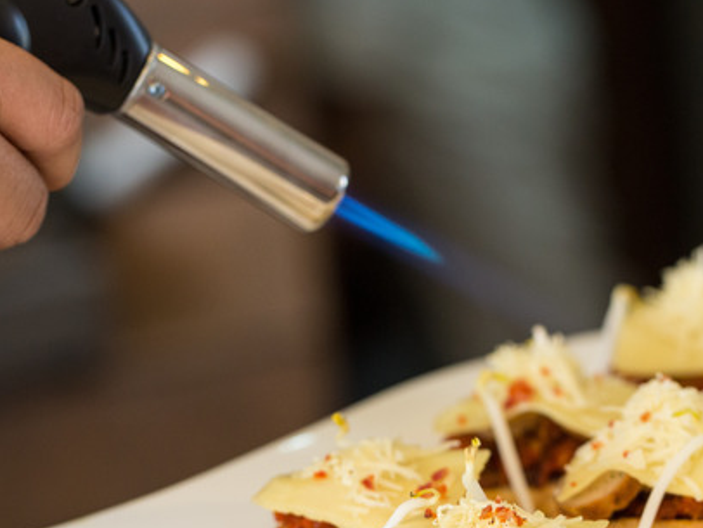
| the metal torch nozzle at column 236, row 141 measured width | 2.0cm |
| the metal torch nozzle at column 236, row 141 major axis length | 5.7cm |
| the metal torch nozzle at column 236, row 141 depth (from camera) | 49.9cm |
